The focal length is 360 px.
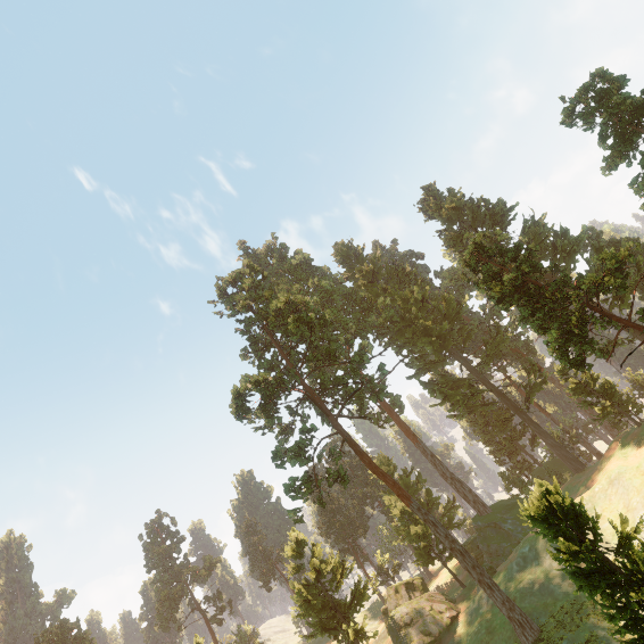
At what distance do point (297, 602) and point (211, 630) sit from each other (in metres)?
41.9

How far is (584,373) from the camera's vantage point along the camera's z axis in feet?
130

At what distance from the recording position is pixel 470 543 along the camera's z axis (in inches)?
1888

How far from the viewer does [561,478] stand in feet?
161

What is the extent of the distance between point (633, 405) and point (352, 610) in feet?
120

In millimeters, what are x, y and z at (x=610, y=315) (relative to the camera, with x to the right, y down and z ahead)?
(20144, -345, 26531)

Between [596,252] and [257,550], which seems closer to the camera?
[596,252]

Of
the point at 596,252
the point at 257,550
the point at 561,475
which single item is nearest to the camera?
the point at 596,252

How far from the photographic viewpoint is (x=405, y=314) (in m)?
54.8

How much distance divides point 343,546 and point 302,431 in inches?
1940

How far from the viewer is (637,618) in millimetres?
11880

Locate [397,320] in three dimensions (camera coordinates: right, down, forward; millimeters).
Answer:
(11010, -83, 54008)

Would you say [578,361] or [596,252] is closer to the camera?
[578,361]

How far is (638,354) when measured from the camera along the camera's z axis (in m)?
82.4

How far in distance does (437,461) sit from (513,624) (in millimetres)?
21625

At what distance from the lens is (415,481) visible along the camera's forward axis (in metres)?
55.5

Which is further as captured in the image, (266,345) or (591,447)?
(591,447)

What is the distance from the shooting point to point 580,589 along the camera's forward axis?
41.3 feet

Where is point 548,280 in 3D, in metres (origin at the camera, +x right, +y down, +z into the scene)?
(28.48, -5.07, 47.49)

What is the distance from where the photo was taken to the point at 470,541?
48.2m

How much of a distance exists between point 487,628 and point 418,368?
99.8 ft

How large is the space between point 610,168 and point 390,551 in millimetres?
74244

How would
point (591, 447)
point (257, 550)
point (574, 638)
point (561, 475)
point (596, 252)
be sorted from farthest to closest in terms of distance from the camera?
1. point (257, 550)
2. point (591, 447)
3. point (561, 475)
4. point (596, 252)
5. point (574, 638)
